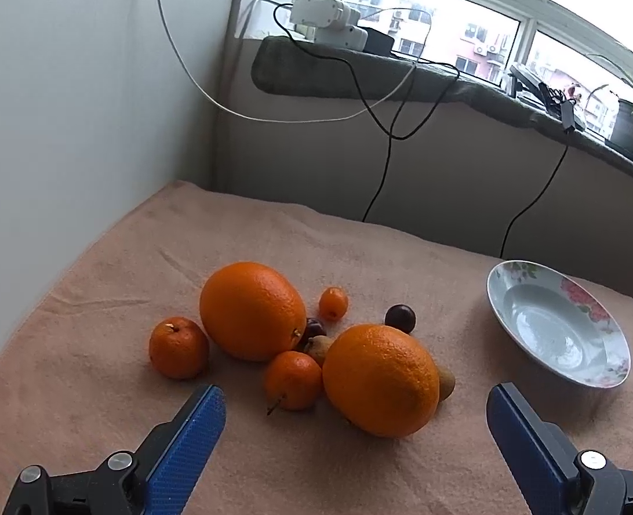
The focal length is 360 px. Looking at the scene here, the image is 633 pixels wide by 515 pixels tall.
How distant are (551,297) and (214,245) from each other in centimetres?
36.6

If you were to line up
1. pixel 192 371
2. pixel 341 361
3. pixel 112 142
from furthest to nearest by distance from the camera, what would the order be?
pixel 112 142 > pixel 192 371 > pixel 341 361

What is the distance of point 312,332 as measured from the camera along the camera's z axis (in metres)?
0.25

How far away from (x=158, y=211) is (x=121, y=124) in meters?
0.11

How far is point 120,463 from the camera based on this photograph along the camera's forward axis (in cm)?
6.6

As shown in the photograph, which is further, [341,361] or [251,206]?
[251,206]

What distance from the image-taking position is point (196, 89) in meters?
0.42

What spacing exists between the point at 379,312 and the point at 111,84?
31.8 cm

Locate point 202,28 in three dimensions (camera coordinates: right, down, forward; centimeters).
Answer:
(-15.3, -29.5, 37.3)

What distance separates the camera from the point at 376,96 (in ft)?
1.53

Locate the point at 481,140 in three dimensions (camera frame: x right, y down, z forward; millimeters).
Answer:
(240, -179, 469)

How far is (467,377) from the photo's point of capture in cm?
25.0

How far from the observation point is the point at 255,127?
1.712 feet

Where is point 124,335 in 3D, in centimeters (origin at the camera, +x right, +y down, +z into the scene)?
(-14.3, 5.3, 23.0)

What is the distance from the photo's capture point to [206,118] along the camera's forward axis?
489 millimetres

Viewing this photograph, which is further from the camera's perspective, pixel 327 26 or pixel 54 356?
pixel 327 26

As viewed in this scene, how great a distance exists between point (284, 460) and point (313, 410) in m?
0.04

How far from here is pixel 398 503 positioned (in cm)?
16.1

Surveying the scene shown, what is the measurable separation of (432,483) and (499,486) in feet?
0.16

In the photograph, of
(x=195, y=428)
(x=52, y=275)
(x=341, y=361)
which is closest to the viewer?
(x=195, y=428)

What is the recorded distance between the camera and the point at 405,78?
44.1 cm

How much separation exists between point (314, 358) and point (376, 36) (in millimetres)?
495

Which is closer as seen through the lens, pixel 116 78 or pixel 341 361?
pixel 341 361
